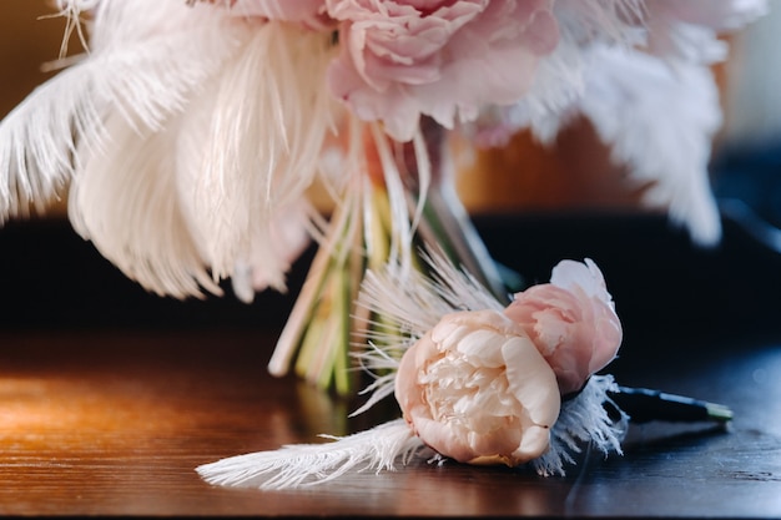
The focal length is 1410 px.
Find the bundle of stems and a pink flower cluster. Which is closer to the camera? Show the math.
Bundle of stems: at (371, 240), depth ≈ 70.3 cm
Pink flower cluster: at (508, 369), depth ≈ 52.1 cm
Comparison: 52.1 < 70.3
Closer: pink flower cluster
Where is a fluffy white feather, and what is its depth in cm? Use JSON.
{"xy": [257, 141], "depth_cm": 62.0}
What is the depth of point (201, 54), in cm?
64.2
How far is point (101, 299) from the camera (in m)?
0.95
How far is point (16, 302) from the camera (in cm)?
94.5
